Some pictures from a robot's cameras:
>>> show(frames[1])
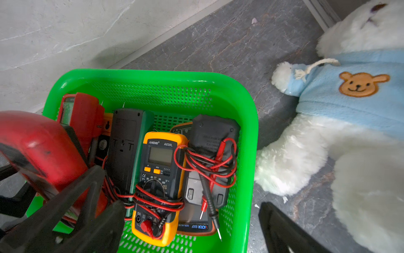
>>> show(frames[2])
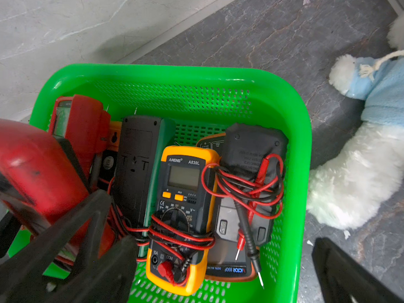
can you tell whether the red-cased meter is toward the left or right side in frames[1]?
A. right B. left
B
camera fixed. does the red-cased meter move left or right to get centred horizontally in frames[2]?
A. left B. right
B
